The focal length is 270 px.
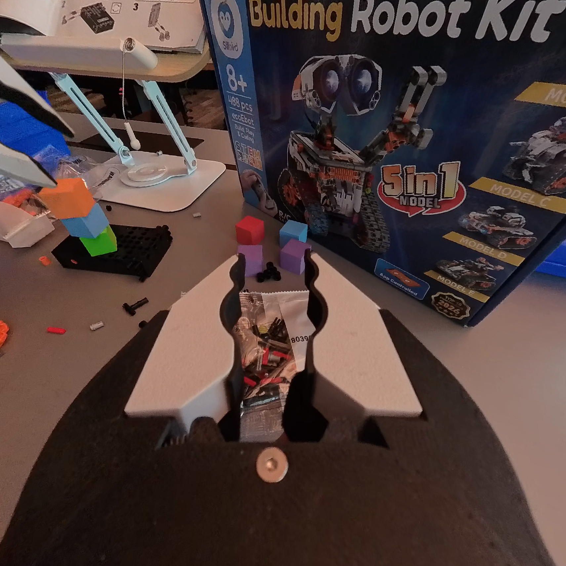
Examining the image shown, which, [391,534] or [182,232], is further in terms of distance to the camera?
[182,232]

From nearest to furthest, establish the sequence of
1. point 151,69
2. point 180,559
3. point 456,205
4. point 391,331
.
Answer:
point 180,559, point 391,331, point 456,205, point 151,69

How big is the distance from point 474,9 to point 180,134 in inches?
14.33

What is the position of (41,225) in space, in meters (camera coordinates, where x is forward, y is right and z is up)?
(0.312, -0.293, 0.070)

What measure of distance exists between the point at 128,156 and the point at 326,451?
562mm

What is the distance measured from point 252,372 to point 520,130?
220 millimetres

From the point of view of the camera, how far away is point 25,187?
1.257 feet

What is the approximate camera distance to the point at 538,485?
169 millimetres

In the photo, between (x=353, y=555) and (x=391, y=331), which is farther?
(x=391, y=331)

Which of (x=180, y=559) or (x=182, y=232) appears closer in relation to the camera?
(x=180, y=559)

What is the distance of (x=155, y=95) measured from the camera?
326 mm

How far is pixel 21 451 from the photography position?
0.177 metres

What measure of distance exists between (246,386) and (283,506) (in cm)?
16.5

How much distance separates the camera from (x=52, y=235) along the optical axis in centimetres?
33.6

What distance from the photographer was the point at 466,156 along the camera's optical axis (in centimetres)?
16.4

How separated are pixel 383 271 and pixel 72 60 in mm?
415

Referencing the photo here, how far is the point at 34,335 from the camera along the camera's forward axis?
0.777 feet

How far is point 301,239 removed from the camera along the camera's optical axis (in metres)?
0.308

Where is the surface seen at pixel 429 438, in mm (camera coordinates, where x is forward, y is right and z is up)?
(59, 32, -34)

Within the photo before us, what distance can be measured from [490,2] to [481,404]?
236mm

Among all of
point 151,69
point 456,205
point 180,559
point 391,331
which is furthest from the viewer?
point 151,69

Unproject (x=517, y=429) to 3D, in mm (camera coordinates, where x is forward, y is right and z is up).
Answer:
(190, 162, -101)

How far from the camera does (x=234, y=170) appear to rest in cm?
46.1
